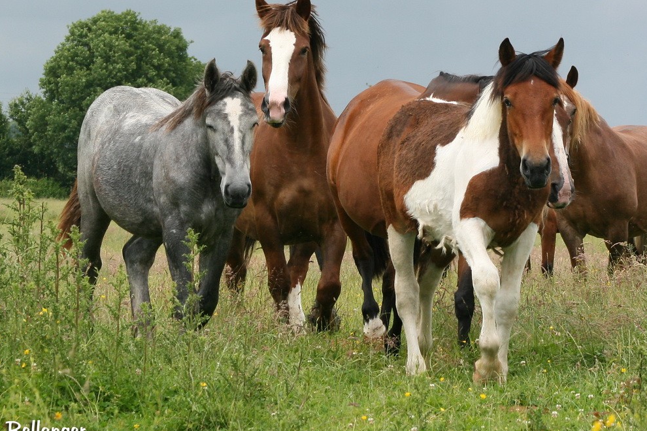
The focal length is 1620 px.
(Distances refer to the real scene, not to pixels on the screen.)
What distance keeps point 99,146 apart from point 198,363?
5840mm

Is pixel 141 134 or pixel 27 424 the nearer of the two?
pixel 27 424

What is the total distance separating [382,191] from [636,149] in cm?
759

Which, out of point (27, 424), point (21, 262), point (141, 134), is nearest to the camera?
point (27, 424)

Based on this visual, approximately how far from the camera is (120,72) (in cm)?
7773

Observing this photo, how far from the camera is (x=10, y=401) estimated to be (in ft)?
25.2

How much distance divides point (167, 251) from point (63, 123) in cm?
6685

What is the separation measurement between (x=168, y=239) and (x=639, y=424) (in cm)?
523

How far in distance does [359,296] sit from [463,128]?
9.25 metres

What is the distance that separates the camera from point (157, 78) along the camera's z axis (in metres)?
79.2

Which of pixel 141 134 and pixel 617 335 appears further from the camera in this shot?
pixel 141 134

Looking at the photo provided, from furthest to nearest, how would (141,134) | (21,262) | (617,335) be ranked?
(141,134) → (617,335) → (21,262)

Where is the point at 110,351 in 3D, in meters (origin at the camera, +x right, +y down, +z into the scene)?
(-1.13, 0.72, 8.59)

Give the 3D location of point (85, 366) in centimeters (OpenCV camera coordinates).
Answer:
(-118, 75, 807)

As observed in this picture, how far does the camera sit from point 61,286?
33.3 feet

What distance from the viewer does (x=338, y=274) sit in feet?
45.2

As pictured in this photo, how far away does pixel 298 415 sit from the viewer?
7766mm

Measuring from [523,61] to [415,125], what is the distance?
2014 mm

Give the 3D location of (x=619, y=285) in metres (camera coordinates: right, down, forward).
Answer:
(2.79, 0.66, 15.27)

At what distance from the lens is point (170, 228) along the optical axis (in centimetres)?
1179

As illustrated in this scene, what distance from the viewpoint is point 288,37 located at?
537 inches

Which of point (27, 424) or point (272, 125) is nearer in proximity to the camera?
point (27, 424)

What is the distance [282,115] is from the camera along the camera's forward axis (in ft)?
41.1
